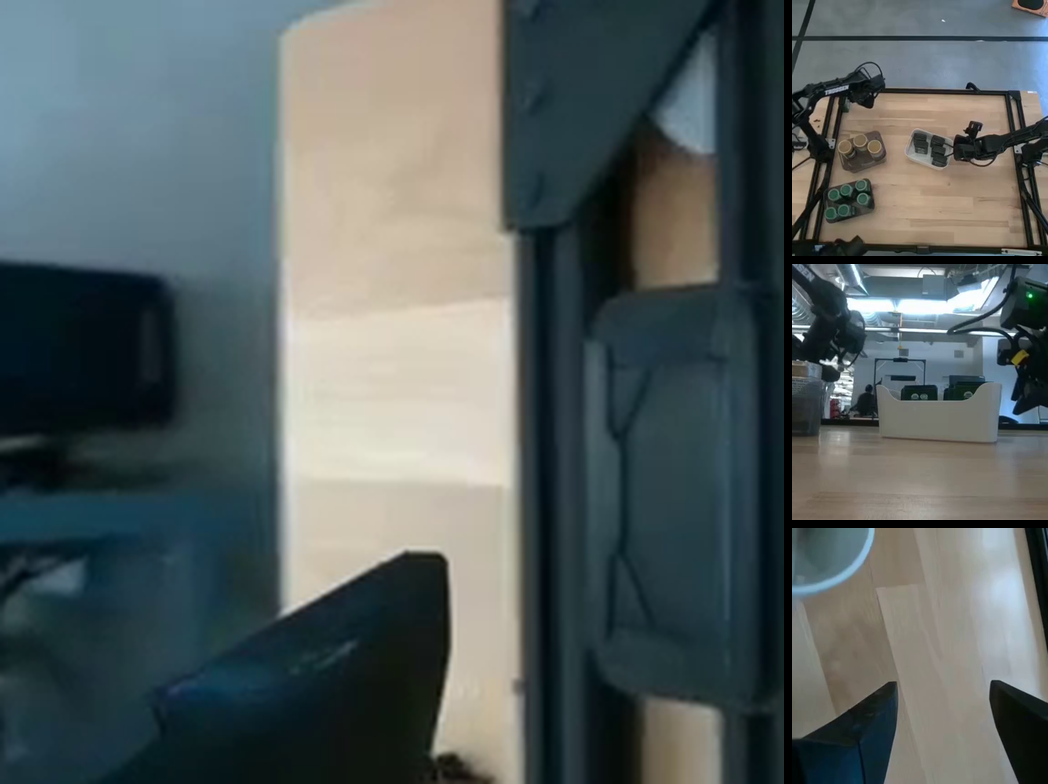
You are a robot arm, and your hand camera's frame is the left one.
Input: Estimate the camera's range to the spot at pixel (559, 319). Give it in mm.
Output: Roughly 261 mm
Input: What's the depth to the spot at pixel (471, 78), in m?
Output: Roughly 0.305 m
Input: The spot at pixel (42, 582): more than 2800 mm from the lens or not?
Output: No
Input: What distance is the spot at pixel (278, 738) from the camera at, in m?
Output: Roughly 0.077 m
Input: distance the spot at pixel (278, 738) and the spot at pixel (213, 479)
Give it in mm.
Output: Roughly 1600 mm
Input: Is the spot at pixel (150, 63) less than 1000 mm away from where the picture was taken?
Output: No
